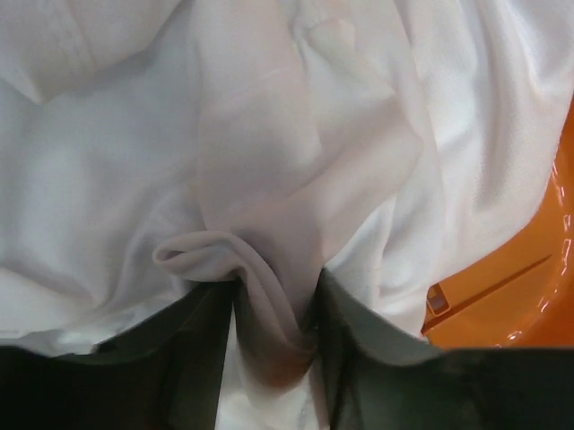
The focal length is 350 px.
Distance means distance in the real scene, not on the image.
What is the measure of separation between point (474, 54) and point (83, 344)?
0.191m

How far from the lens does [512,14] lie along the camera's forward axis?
138 millimetres

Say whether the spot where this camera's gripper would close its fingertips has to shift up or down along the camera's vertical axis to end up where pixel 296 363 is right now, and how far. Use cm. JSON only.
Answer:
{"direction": "down", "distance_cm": 2.8}

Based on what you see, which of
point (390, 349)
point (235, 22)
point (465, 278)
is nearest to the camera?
point (390, 349)

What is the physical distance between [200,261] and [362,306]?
55 millimetres

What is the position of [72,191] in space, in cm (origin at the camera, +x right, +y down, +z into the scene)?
(-7.8, -0.9, 12.3)

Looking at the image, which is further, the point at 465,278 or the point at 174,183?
the point at 465,278

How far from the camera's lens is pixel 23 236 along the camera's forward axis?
0.397ft

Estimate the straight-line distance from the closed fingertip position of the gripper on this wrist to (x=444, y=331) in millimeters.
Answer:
93

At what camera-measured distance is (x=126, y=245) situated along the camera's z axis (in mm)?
127

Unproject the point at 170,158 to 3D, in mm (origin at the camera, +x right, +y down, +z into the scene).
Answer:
(-44, -21, 125)

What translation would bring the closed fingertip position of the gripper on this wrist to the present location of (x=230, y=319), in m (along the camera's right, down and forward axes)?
(-0.015, 0.014, -0.018)

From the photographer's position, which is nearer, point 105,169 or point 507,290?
point 105,169

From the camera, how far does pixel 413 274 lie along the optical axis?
0.474 ft

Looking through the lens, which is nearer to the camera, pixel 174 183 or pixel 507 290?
pixel 174 183

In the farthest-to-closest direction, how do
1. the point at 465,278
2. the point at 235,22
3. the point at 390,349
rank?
1. the point at 465,278
2. the point at 235,22
3. the point at 390,349

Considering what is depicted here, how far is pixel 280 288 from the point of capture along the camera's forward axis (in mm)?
120

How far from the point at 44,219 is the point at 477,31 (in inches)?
7.12

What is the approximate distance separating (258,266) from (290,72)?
6.8 centimetres

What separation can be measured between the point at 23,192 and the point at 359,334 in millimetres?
122

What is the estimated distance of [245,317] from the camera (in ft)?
0.402

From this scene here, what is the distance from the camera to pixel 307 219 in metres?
0.121

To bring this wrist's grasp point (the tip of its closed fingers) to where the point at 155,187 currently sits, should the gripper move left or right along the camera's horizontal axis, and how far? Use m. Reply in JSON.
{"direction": "left", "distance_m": 0.041}

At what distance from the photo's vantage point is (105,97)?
0.396 ft

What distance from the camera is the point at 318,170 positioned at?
12.4 cm

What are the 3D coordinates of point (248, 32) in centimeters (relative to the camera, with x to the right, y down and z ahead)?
(-1.5, -6.1, 11.5)

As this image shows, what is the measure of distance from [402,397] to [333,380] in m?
0.048
